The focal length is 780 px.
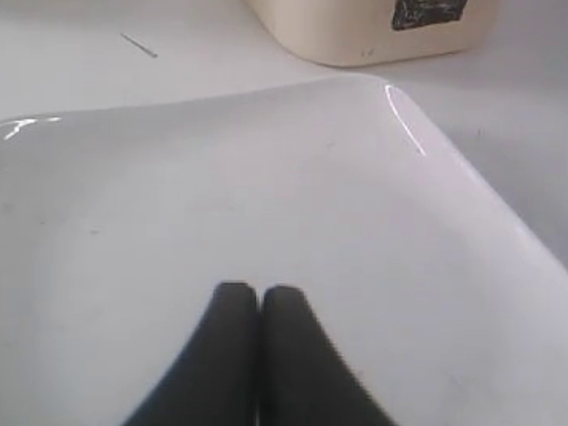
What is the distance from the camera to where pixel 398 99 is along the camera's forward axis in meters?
0.460

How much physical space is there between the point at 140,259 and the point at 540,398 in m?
0.183

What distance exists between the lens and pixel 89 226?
15.03 inches

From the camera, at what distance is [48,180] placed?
1.300 ft

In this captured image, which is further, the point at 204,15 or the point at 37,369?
the point at 204,15

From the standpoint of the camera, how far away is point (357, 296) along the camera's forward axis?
0.369 m

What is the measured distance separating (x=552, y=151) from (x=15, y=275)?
314 mm

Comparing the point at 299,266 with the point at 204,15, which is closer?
the point at 299,266

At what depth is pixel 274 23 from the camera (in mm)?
515

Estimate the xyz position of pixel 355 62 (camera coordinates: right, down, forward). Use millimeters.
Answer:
(48, -100, 515)

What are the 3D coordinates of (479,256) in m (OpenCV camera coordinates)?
(0.096, 0.021, 0.396)

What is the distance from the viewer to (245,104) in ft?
1.465

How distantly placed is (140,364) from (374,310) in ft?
0.351

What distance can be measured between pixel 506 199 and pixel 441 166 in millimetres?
41

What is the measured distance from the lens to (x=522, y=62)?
0.554 m

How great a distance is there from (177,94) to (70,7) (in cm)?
12.7

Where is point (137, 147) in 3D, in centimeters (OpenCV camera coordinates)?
(-7.9, -3.5, 41.9)

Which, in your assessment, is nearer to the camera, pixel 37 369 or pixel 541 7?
pixel 37 369

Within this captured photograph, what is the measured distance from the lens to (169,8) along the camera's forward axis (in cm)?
54.7

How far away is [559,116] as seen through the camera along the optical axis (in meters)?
0.507

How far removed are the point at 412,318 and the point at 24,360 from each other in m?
0.168
